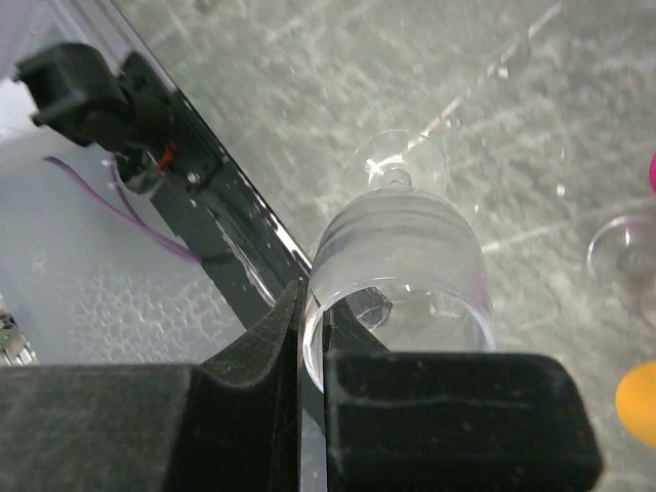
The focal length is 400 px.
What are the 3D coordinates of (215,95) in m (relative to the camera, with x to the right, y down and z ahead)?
(-0.139, -0.171, 0.466)

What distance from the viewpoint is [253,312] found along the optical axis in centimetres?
46.4

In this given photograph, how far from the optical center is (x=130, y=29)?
50.8cm

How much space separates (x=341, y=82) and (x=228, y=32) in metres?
0.157

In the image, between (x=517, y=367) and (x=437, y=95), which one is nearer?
(x=517, y=367)

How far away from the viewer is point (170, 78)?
0.490 metres

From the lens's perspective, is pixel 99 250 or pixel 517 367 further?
pixel 99 250

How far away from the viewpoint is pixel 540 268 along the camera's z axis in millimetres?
345

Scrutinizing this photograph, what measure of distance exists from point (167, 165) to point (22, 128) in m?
0.157

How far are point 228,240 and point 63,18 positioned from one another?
406 mm

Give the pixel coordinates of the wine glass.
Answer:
(400, 256)

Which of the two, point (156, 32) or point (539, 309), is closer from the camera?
point (539, 309)

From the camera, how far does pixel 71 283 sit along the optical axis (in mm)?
593

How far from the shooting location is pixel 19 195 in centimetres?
62.5

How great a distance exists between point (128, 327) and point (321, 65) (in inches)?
16.85

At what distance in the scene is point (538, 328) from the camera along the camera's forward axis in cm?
35.0

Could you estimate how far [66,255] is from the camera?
23.31 inches

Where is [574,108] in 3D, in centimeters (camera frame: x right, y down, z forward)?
(19.4, -11.0, 32.5)
